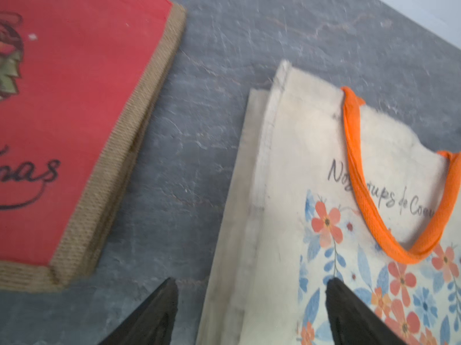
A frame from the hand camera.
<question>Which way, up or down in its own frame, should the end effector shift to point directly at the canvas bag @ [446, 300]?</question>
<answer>In the gripper frame, the vertical direction toward the canvas bag @ [446, 300] is down.</answer>
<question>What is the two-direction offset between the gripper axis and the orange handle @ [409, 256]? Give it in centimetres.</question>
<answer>The alignment correction needed for the orange handle @ [409, 256] in the gripper frame is 15.9 centimetres to the right and 7.0 centimetres down.</answer>
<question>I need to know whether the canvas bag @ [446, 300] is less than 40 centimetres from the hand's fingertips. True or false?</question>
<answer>true</answer>
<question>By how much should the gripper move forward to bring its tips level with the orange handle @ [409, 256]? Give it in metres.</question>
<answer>The along-axis distance from the fingertips to the orange handle @ [409, 256] works out to 0.077 metres.</answer>
